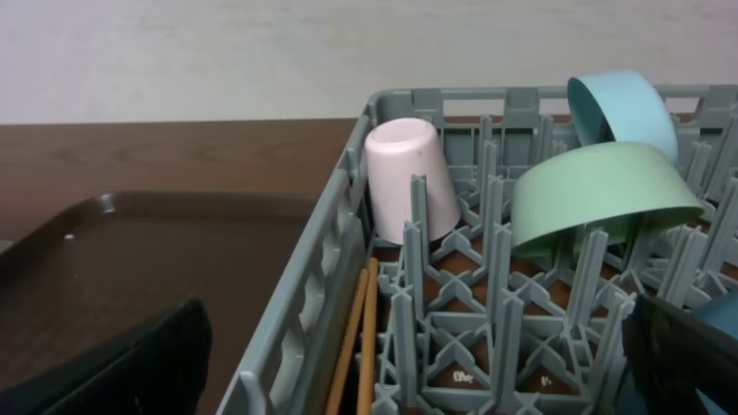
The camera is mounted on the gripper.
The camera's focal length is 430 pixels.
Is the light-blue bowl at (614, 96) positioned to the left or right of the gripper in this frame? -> right
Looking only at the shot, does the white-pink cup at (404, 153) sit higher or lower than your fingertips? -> higher
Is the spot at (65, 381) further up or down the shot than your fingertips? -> down
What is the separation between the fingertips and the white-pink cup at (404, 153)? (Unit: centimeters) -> 22.6 centimeters
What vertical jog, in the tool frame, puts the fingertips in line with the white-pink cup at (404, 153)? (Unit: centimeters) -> 4.4 centimeters down
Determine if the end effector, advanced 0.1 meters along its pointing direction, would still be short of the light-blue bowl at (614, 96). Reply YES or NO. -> YES
